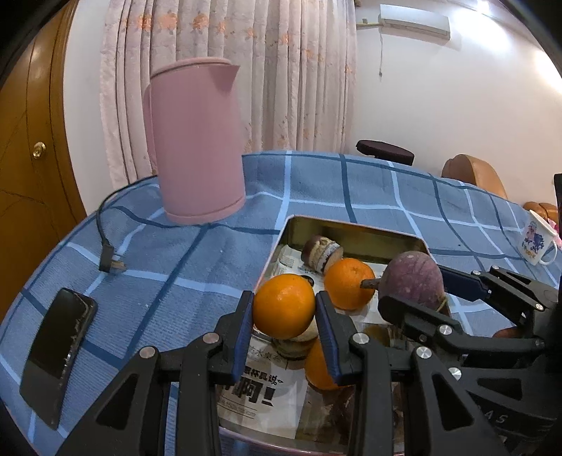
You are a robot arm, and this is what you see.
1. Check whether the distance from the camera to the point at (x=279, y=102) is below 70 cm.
No.
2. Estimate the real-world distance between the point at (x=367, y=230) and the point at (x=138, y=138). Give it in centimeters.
84.3 cm or so.
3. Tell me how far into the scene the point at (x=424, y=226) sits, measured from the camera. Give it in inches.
11.9 in or so.
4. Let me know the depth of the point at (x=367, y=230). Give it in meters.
The depth is 0.208 m.
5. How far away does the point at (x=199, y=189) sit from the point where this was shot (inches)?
Maybe 10.6 in.
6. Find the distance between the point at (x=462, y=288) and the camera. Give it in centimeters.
Roughly 11.5 cm from the viewpoint.
